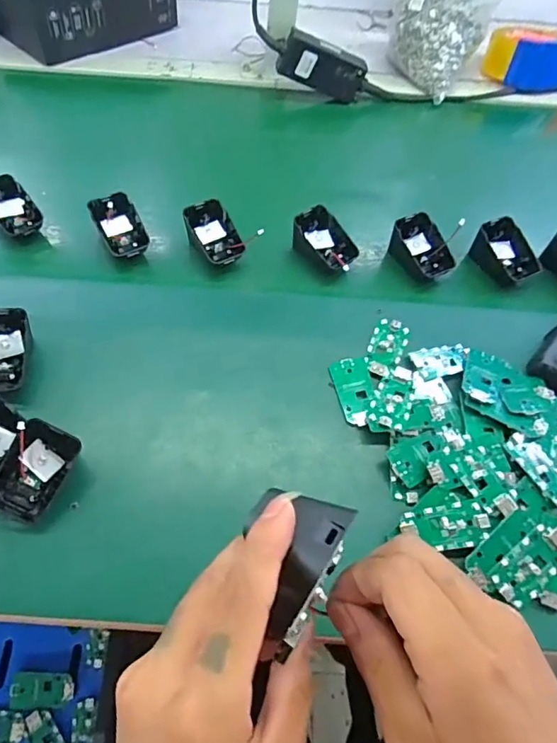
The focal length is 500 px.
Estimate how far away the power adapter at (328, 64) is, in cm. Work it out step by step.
Opposite edges: (283, 50), (362, 87)
True size ≈ 11.8 cm
Apparent size = √((362 − 283)² + (87 − 50)²) = 87 px
Depth = focal length × true size / apparent size = 500 × 11.8 / 87 = 67.8 cm
